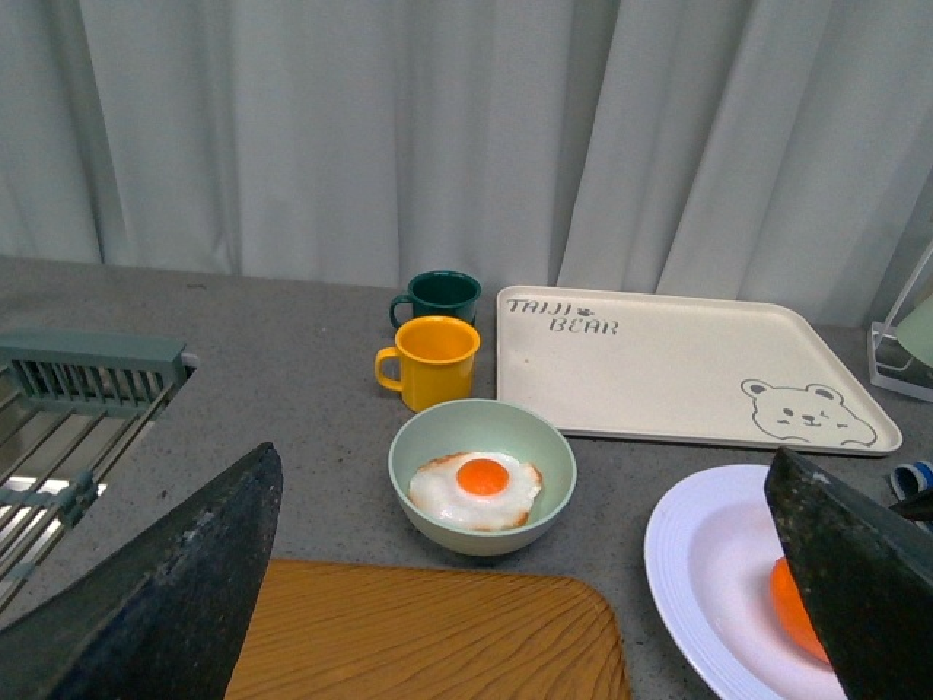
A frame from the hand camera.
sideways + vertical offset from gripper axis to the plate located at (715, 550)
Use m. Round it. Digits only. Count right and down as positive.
0.17, 0.26
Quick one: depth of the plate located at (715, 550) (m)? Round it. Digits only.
0.42
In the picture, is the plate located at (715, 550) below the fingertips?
yes
